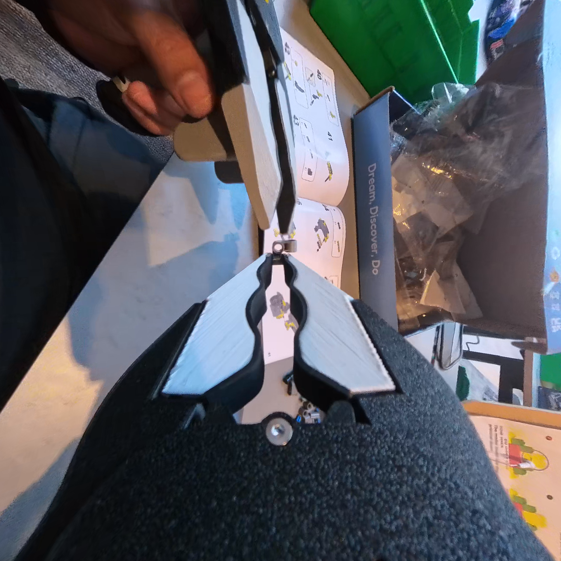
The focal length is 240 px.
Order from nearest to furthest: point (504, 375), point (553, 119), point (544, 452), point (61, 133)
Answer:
point (553, 119) < point (61, 133) < point (544, 452) < point (504, 375)

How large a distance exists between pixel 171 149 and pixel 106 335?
2.247 feet

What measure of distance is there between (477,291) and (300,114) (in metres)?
0.36

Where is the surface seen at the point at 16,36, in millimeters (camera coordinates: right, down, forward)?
(-682, -632, 609)

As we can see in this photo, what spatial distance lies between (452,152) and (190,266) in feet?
1.10

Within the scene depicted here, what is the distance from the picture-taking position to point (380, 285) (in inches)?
12.51

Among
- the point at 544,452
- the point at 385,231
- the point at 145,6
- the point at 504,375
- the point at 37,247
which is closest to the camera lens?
the point at 145,6

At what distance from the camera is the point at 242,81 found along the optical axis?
4.07 inches

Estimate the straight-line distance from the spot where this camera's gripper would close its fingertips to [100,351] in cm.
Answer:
13.7

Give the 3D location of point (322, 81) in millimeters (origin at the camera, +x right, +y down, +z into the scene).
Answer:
(54, -254, 301)

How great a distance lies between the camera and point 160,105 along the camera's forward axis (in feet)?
0.48

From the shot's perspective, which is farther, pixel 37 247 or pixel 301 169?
pixel 301 169

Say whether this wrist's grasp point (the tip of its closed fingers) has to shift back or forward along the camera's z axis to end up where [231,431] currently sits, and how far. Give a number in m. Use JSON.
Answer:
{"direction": "back", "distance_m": 0.101}

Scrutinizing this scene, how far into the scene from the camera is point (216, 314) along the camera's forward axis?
0.09 m

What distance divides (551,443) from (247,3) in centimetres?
60.5

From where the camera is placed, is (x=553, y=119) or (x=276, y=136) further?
(x=553, y=119)

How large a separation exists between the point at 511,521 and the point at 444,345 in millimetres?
608

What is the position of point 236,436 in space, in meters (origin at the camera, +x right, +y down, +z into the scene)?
(-0.009, 0.034, 0.051)

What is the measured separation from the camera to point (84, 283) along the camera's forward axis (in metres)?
0.17

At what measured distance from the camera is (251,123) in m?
0.11

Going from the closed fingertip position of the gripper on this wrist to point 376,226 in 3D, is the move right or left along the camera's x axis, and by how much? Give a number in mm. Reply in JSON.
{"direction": "right", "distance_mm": 130}

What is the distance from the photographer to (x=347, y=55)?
330 mm

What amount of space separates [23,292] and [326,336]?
0.526 ft

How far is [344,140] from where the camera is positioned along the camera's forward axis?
0.33 metres

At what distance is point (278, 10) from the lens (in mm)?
265

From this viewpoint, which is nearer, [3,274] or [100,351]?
[3,274]

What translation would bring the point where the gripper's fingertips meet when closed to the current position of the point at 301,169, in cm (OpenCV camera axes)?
(2.3, -10.6, 10.1)
